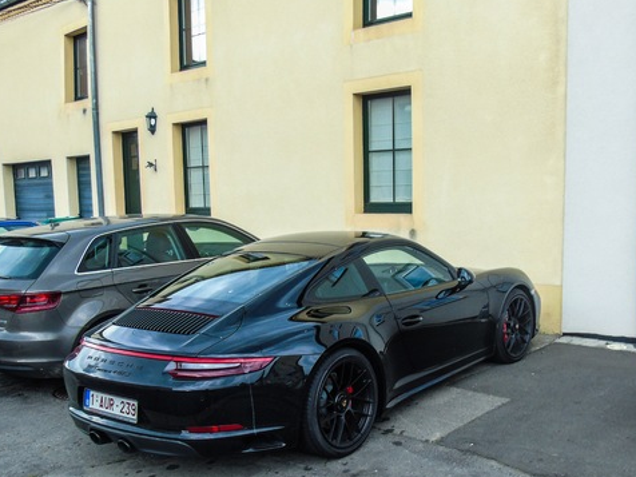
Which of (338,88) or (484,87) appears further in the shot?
(338,88)

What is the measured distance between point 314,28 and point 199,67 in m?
2.94

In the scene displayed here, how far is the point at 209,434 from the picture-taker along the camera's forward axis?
3.51 m

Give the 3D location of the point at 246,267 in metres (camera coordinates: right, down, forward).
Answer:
(-0.54, 0.22, 4.58)

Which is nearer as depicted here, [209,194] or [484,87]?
[484,87]

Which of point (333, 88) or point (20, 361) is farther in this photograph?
point (333, 88)

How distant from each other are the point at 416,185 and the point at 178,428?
5.14 metres

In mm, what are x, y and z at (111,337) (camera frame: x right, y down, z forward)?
(-1354, 649, 4050)

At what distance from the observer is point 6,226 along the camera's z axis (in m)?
8.77

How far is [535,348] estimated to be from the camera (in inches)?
252

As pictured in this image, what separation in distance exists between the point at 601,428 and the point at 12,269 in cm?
513

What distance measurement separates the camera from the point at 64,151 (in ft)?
46.2

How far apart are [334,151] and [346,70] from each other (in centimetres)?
116

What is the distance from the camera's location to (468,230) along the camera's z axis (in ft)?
24.4

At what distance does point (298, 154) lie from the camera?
9259 mm

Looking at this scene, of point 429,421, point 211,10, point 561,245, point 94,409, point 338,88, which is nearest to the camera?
point 94,409

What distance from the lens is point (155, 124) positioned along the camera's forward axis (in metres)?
11.6

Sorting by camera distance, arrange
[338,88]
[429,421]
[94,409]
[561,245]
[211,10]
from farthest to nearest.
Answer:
[211,10]
[338,88]
[561,245]
[429,421]
[94,409]

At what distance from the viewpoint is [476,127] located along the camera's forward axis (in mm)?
7230

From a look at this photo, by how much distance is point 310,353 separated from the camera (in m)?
3.80

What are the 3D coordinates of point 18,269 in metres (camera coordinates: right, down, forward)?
(-2.72, 0.28, 5.62)

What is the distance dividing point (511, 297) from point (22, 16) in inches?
558

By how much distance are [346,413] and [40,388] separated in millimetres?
3469
